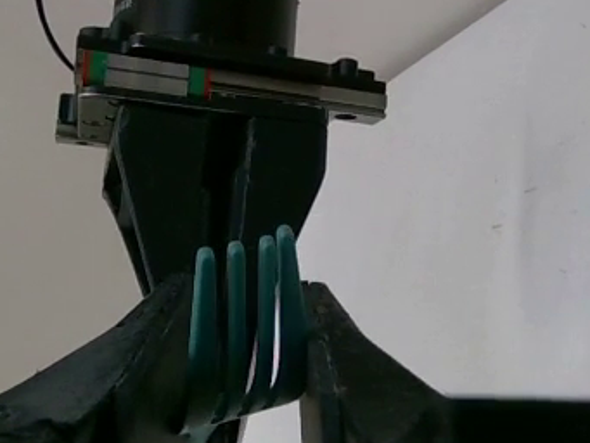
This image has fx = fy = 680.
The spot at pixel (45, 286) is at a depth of 646 mm.
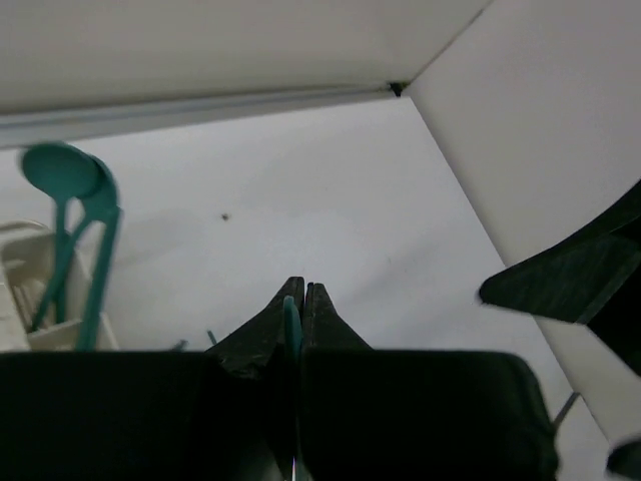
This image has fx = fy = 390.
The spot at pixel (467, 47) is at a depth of 736 mm.
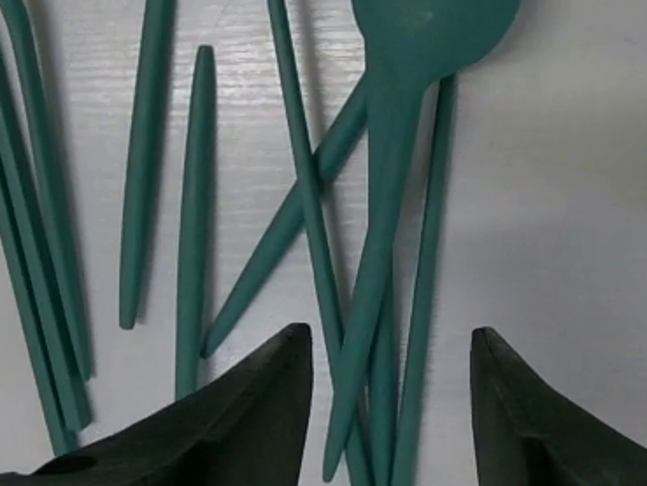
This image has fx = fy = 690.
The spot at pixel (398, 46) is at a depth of 165 mm.
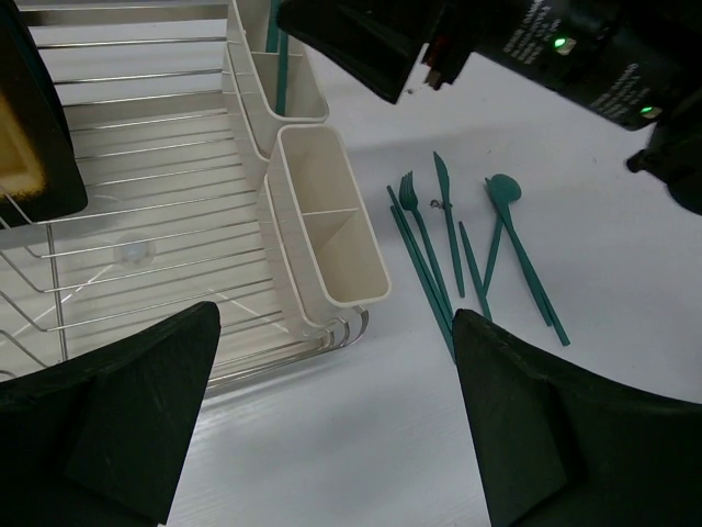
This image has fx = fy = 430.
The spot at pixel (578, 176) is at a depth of 582 mm.
